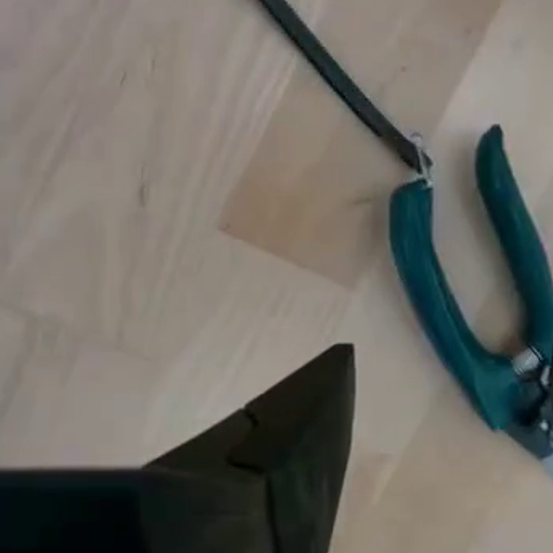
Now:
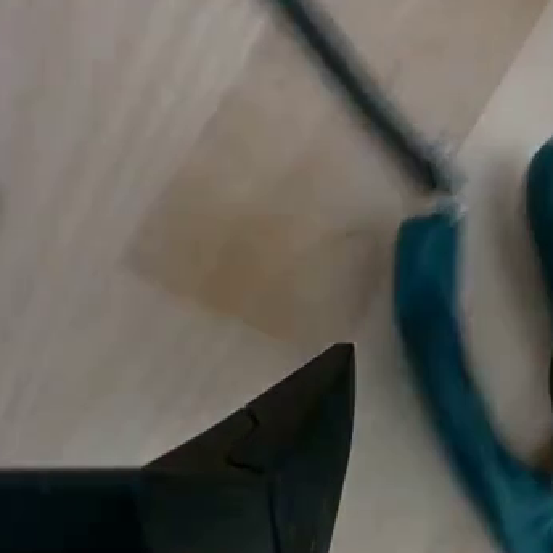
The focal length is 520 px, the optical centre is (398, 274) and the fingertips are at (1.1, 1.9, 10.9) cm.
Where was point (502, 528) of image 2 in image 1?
[475, 394]
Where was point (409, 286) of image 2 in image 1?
[400, 236]
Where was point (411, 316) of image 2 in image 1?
[403, 255]
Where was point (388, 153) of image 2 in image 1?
[380, 143]
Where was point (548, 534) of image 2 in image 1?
[508, 396]
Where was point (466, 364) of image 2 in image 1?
[445, 288]
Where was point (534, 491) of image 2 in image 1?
[497, 366]
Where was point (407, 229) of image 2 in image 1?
[397, 196]
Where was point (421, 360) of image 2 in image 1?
[411, 280]
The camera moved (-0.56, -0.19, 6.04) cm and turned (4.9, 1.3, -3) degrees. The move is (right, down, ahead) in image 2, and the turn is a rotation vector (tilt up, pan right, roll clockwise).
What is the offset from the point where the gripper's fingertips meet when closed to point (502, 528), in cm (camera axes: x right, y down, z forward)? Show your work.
Same point in image 1: (475, 394)
Lens distortion: small
Corrected for the turn = (475, 394) rotated by (-4.9, -1.3, 3) degrees = (457, 445)
Parallax in y = 445 - 528 = -83 px
Pixels from centre = 445 - 274 = 171 px
Depth = (focal length × move down - pixels from centre × move ahead) / parallax = (520 × (-0.19) - 171 × 6.04) / (-83) = (-98.8 - 1032.84) / (-83) = -1131.64 / (-83) = 13.6 cm
Right of the camera = (x - centre x) × depth / focal length = (502 - 398) × 13.6 / 520 = 2.7 cm
Down from the camera = (y - centre y) × depth / focal length = (528 - 274) × 13.6 / 520 = 6.6 cm
From the fingertips = (right, down, depth) - fingertips = (2.7, 6.6, 13.6) - (1.1, 1.9, 10.9) = (1.6, 4.7, 2.7) cm
Between the fingers? no
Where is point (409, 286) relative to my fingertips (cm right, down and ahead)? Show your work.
Same point in image 1: (400, 236)
Lens distortion: small
Corrected for the turn = (400, 236) rotated by (-4.9, -1.3, 3) degrees = (389, 280)
Parallax in x = 389 - 409 = -20 px
Pixels from centre = 389 - 398 = -9 px
Depth = (focal length × move right - pixels from centre × move ahead) / parallax = (520 × (-0.56) - (-9) × 6.04) / (-20) = (-291.2 - (-54.36)) / (-20) = -236.84 / (-20) = 11.8 cm
Right of the camera = (x - centre x) × depth / focal length = (409 - 398) × 11.8 / 520 = 0.2 cm
Down from the camera = (y - centre y) × depth / focal length = (286 - 274) × 11.8 / 520 = 0.3 cm
From the fingertips = (right, down, depth) - fingertips = (0.2, 0.3, 11.8) - (1.1, 1.9, 10.9) = (-0.9, -1.6, 0.9) cm
Between the fingers? maybe
